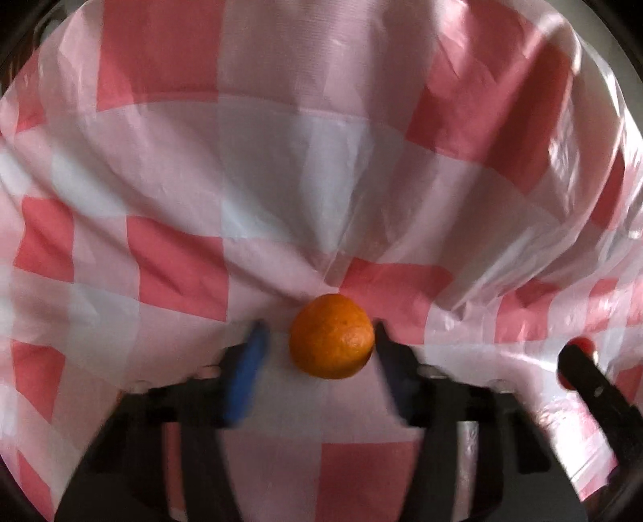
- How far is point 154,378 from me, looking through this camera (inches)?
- 3.9 in
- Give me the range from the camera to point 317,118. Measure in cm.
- 6.0 cm
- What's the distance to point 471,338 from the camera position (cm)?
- 13.2 cm
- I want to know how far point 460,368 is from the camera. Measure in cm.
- 12.1 cm
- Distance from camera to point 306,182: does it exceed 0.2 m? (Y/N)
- N
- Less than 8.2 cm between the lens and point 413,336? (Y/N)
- N
